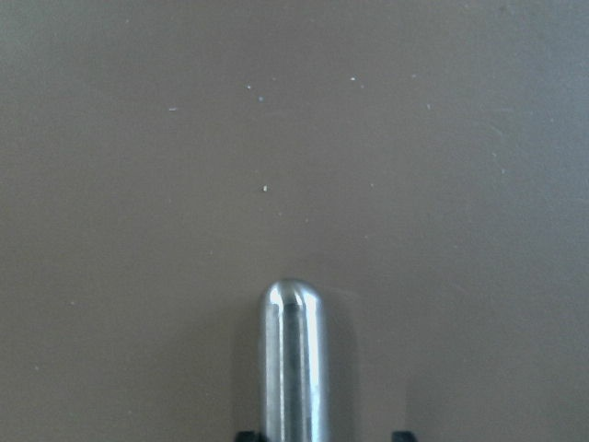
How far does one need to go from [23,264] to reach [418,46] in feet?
0.594

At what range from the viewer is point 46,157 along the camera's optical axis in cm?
16.9

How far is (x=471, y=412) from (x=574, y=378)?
0.144 ft

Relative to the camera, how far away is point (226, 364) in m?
0.162

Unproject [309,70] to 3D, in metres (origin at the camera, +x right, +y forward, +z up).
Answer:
(0.006, 0.177, 0.063)

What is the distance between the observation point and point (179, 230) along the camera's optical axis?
16.7cm

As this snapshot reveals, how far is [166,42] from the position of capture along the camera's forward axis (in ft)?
0.578

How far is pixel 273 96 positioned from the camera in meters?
0.175

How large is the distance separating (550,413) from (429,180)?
10.2 centimetres

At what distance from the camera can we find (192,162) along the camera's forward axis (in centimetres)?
17.1

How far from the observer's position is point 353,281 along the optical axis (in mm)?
168

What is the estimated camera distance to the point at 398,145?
0.175 m

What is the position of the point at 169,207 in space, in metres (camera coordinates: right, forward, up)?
(-0.049, 0.168, 0.006)

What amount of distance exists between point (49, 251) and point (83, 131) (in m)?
0.049

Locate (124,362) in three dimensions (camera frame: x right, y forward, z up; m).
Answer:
(-0.064, 0.161, -0.052)

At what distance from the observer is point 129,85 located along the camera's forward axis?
6.83 inches

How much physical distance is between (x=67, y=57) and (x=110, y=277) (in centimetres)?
9.1

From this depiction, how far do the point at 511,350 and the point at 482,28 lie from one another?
0.134m
